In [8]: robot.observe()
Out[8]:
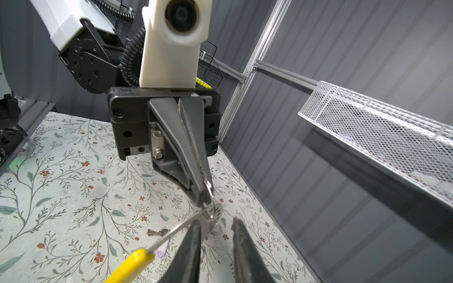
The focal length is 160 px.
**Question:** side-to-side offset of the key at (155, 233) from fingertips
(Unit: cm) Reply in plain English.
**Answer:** The left-right offset of the key at (155, 233) with respect to the end effector is 14.0 cm to the left.

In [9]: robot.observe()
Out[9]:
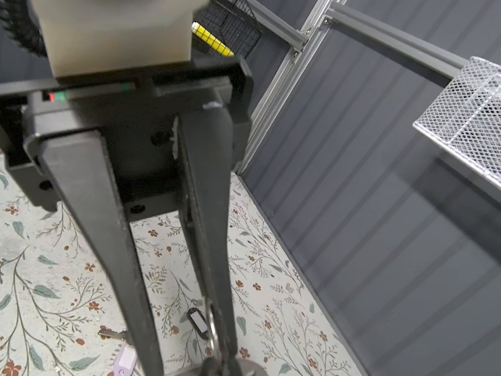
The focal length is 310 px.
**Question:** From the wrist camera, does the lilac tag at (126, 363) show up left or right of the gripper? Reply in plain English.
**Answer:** To center on the lilac tag at (126, 363), the arm must translate left.

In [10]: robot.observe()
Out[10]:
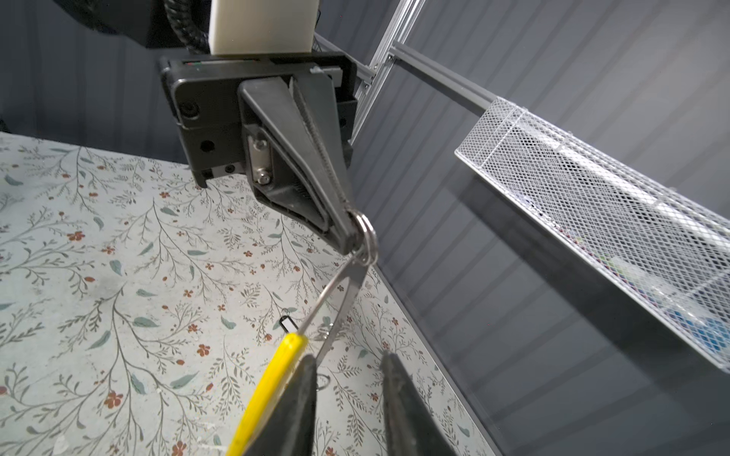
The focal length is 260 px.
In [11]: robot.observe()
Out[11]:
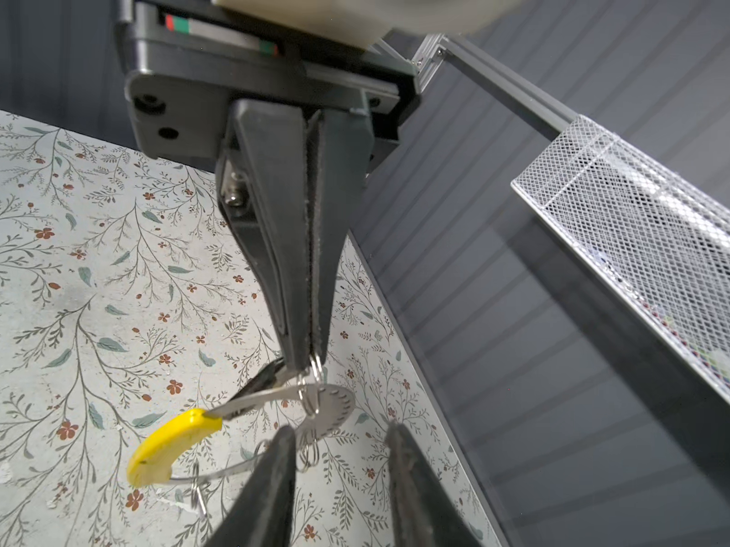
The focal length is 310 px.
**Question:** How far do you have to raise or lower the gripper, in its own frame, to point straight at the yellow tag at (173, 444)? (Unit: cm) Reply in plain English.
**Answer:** The vertical component of the yellow tag at (173, 444)'s offset from the gripper axis, in the wrist image, is 2.3 cm down.

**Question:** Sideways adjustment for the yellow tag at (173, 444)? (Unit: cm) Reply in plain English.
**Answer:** Measured left/right from the fingertips, the yellow tag at (173, 444) sits 6.4 cm to the left.

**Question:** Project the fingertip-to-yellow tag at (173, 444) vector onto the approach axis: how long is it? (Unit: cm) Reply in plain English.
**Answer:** Along where the gripper points, the separation between its tips and the yellow tag at (173, 444) is 1.5 cm.

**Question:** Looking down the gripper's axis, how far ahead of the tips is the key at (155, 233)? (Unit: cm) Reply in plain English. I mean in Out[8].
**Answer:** In the gripper's forward direction, the gap from the tips to the key at (155, 233) measures 17.1 cm.

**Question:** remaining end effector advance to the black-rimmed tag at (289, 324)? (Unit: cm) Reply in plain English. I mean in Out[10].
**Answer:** The remaining forward travel before the fingers are even with the black-rimmed tag at (289, 324) is 26.8 cm.

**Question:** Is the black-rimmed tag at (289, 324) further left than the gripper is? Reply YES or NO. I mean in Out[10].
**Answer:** YES

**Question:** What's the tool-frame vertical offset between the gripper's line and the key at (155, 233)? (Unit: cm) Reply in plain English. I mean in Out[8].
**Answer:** In the eye-in-hand camera, the up/down gap between the gripper's aim and the key at (155, 233) is 25.7 cm down.

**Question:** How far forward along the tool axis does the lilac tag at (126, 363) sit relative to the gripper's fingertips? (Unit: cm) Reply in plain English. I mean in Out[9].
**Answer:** The lilac tag at (126, 363) lies ahead of the gripper tips, along the gripper axis, by 17.7 cm.

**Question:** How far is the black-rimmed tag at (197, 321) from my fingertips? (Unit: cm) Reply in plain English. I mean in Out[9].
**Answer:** The distance separating the black-rimmed tag at (197, 321) from the fingertips is 37.1 cm.

